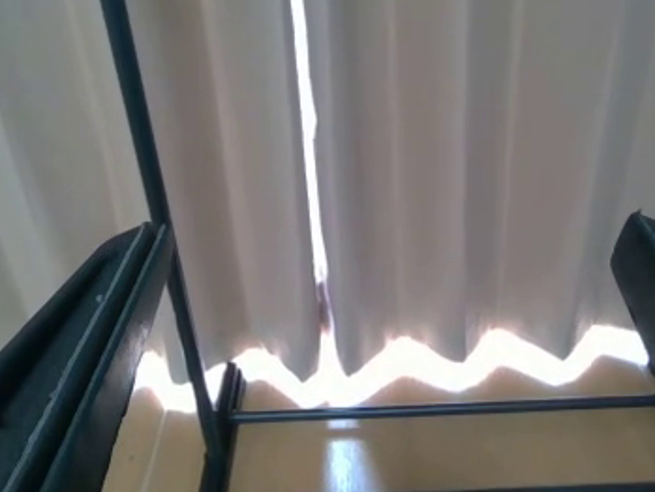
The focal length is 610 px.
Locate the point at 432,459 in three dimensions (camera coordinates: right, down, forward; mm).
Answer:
(159, 323, 916)

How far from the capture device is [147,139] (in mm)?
665

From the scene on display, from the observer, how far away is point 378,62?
31.61 inches

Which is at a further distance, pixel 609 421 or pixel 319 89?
pixel 609 421

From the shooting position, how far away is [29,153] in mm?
864

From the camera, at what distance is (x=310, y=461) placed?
0.929 m

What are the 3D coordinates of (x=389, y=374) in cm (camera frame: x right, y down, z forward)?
(10.6, 22.2, 105.1)

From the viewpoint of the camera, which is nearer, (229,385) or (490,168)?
(490,168)

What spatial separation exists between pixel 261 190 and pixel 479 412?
49.3cm

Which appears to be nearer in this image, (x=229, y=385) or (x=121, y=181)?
(x=121, y=181)

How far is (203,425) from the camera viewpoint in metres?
0.878

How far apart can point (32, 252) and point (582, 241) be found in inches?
33.04

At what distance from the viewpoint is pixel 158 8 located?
30.66 inches

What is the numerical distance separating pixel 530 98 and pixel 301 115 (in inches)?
12.15

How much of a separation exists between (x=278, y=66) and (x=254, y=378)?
55.2 cm

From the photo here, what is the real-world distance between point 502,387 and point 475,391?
45 millimetres

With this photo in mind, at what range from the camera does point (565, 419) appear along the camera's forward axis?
955 millimetres

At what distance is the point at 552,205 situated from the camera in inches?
35.28

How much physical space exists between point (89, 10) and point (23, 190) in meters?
0.282

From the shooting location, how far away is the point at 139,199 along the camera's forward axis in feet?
2.932

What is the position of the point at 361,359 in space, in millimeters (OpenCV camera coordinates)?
(57, 194, 1042)
